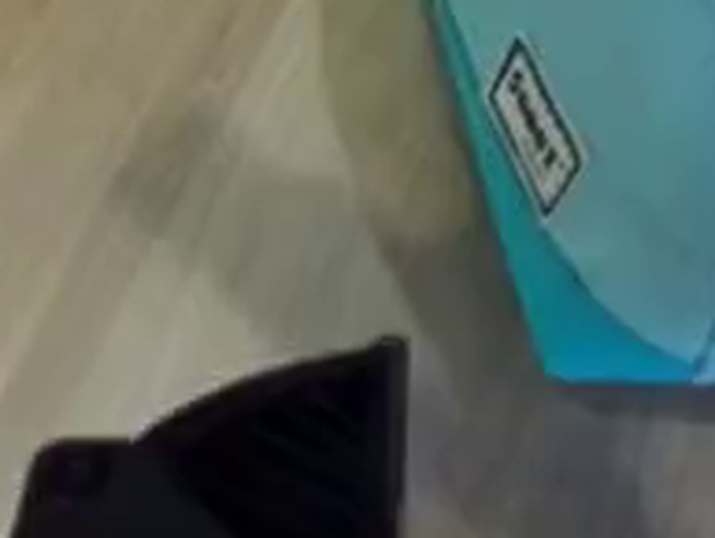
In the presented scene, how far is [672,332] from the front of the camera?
0.249 meters

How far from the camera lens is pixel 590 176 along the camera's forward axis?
0.253 m

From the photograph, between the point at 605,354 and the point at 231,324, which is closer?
the point at 605,354

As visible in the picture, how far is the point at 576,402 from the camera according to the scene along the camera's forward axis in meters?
0.284

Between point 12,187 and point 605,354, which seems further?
point 12,187

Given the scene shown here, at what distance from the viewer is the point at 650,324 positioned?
0.252 metres

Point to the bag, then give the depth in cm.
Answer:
(631, 116), 24.1 cm

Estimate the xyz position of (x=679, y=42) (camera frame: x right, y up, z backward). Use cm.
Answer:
(5.5, 3.8, -22.7)

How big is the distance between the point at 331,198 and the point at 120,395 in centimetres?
6.6

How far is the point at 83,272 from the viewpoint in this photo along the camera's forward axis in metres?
0.307

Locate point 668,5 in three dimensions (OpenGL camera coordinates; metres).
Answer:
(0.053, 0.044, -0.227)

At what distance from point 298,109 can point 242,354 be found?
0.066m

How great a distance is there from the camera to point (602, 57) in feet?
0.803

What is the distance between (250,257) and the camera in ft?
1.005

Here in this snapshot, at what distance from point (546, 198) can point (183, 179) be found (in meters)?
0.094

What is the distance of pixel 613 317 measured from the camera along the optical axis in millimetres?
263
